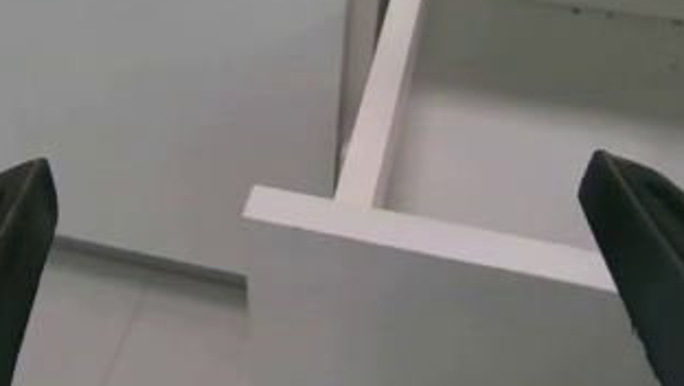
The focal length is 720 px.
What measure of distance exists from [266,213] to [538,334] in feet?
0.40

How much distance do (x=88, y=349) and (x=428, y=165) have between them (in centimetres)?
46.1

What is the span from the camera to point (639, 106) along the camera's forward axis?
2.014 feet

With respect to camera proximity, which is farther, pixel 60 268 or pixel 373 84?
pixel 60 268

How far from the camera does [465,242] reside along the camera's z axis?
0.933 ft

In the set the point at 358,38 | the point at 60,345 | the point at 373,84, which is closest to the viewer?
the point at 373,84

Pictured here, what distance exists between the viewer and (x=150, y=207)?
2.273 ft

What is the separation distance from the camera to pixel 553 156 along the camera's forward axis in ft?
1.86

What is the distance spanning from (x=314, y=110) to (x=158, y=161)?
0.17 metres

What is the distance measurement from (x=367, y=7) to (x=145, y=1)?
0.16 m

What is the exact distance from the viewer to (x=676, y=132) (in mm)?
598

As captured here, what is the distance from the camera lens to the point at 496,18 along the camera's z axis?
26.56 inches

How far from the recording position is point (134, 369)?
763 millimetres

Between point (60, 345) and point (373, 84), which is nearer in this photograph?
point (373, 84)

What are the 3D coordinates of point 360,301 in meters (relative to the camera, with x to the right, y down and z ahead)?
(0.006, 0.047, 0.312)

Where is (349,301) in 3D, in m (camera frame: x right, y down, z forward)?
(0.001, 0.047, 0.314)

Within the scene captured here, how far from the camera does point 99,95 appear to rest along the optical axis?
596 mm

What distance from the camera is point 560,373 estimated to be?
0.32 meters

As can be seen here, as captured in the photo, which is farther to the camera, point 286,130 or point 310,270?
point 286,130

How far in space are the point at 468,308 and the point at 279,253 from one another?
80 millimetres

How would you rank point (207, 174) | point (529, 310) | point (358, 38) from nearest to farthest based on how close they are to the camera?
point (529, 310) < point (358, 38) < point (207, 174)

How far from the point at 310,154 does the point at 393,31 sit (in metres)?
0.19

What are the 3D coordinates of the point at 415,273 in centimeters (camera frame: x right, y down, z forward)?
(2.7, 3.2, 29.1)
